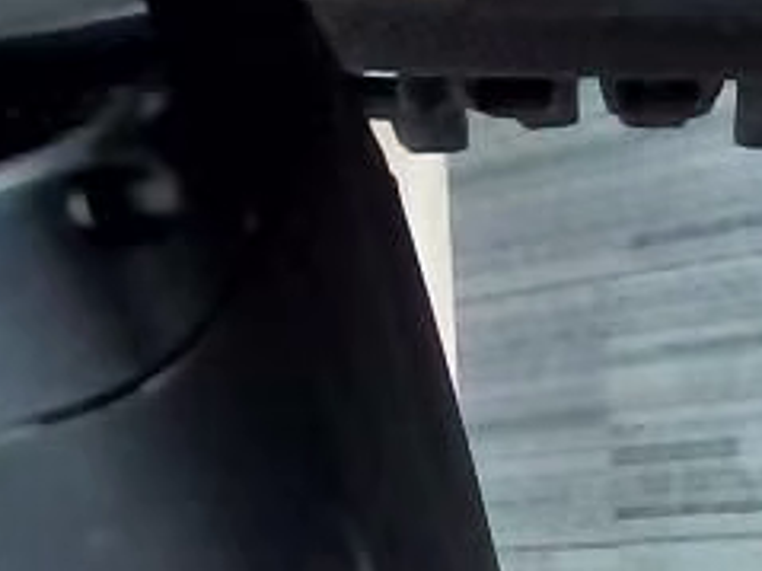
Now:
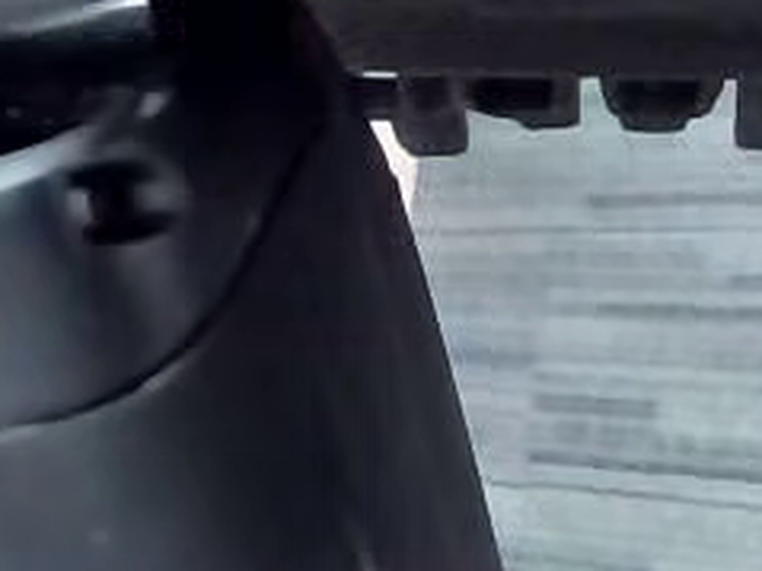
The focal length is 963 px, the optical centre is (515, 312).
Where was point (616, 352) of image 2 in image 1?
[687, 391]
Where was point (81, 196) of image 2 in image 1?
on the gripper
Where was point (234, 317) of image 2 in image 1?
on the gripper
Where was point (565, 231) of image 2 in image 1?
[612, 275]
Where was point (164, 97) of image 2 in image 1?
on the gripper
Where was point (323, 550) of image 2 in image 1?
on the gripper
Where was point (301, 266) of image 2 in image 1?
on the gripper
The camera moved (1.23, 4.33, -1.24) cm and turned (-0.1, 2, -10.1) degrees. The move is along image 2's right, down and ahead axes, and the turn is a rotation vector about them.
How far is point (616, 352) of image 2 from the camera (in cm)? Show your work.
In image 1: (687, 391)
Lens distortion: small
Corrected for the turn = (687, 391) rotated by (0.1, -2, 10.1) degrees = (636, 415)
Disparity in y = 415 − 352 = 63 px
Pixels from centre = 415 − 312 = 103 px
Depth = (focal length × move down − pixels from centre × move ahead) / disparity = (963 × 4.33 − 103 × (-1.24)) / 63 = (4169.79 − (-127.72)) / 63 = 4297.51 / 63 = 68.2 cm
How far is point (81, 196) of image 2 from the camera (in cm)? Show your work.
In image 1: it moves with the camera, so can't triangulate
Estimated depth ≈ 4.8 cm
